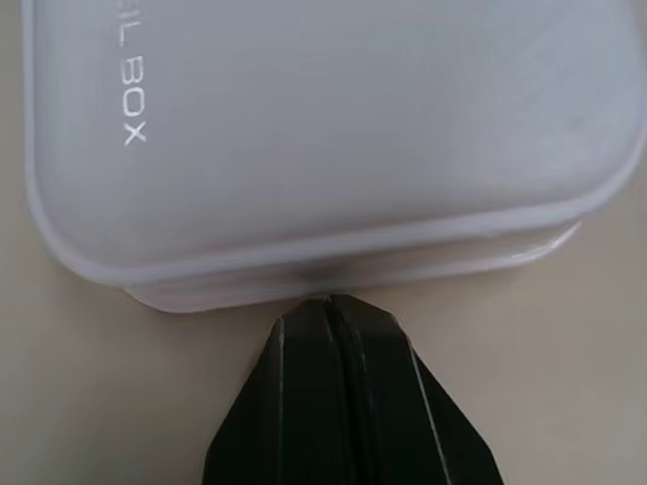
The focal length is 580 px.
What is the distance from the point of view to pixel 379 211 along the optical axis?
3.18 inches

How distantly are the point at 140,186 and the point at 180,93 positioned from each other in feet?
0.053

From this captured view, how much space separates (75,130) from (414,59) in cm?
5.2

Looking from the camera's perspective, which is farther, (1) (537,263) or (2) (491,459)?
(1) (537,263)

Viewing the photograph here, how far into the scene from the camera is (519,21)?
9.1 cm

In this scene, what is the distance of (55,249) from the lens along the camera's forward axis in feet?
0.273

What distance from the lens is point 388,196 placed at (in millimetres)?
81

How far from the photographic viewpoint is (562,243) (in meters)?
0.103

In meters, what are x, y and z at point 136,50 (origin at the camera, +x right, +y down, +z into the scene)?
(-0.030, -0.030, 0.092)

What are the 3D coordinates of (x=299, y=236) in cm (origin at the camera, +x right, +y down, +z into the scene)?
(-0.3, -0.1, 8.1)

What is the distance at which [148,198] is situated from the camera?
8.3 cm

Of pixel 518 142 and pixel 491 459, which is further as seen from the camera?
pixel 518 142

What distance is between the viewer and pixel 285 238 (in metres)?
0.081

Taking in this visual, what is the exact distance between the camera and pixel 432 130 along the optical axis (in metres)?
0.085

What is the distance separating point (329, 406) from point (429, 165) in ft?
0.124

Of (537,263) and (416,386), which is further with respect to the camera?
(537,263)

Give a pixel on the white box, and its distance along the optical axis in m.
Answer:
(330,92), 0.088 m

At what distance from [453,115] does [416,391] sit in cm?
4.1
